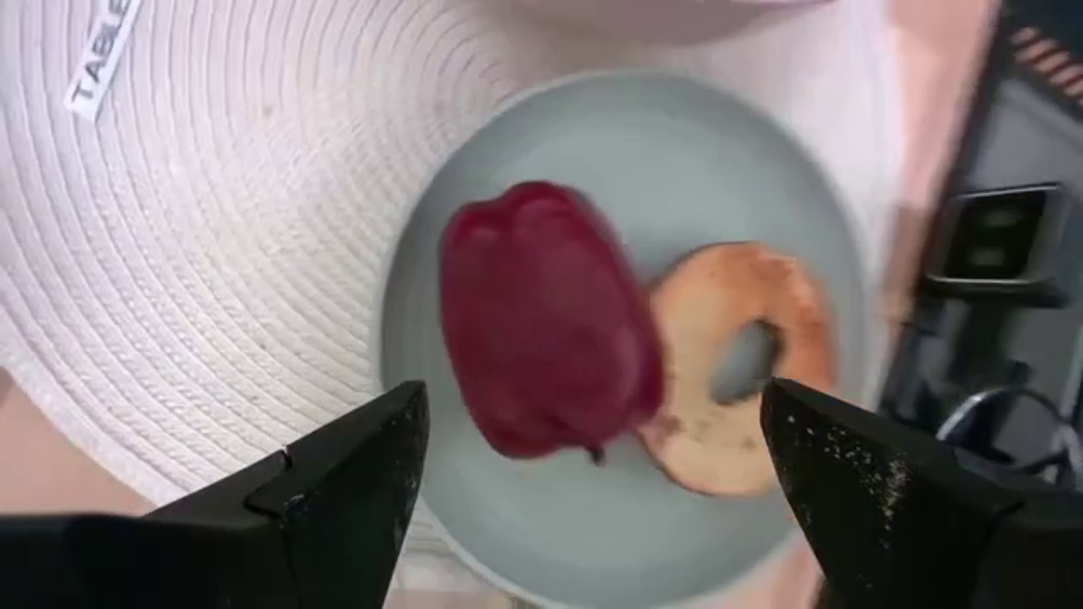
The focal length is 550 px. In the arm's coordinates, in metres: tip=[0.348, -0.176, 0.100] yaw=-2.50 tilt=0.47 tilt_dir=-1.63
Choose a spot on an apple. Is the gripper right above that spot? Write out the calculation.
Apple: at (550, 322)
Where the gripper would land: (529, 376)
Error right in the image ≈ 0.006 m
Error up in the image ≈ 0.016 m
Image right, in the arm's axes = (cos(yaw), sin(yaw)) = (cos(-2.50), sin(-2.50)) = (-0.801, -0.598)
Image up, in the arm's axes = (-sin(yaw), cos(yaw)) = (0.598, -0.801)
Move = error right × image right + error up × image up = 0.006 × (-0.801, -0.598) + 0.016 × (0.598, -0.801) = (0.005, -0.016) m
New position = tip + move = (0.348, -0.176) + (0.005, -0.016) = (0.353, -0.192) m
Length of the move = √(0.005² + (-0.016)²) = 0.017 m
Lined up (within 0.02 m)? 0.017 < 0.02, so yes
